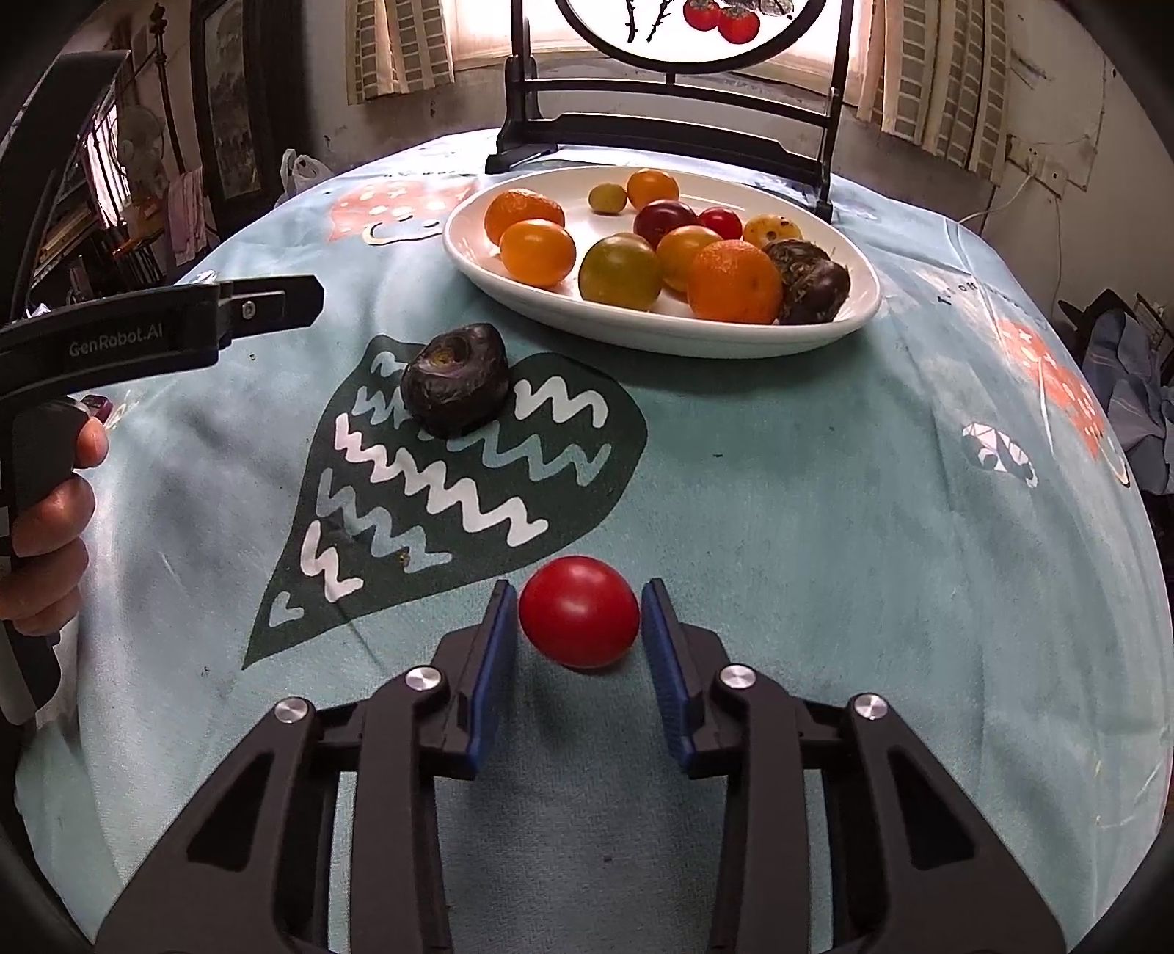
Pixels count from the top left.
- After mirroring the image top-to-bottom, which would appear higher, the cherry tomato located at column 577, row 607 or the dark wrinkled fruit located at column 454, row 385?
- The cherry tomato
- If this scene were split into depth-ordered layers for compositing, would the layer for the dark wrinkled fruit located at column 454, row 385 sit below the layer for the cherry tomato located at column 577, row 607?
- Yes
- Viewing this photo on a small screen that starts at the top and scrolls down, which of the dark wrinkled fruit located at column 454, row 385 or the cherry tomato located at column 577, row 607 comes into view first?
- The dark wrinkled fruit
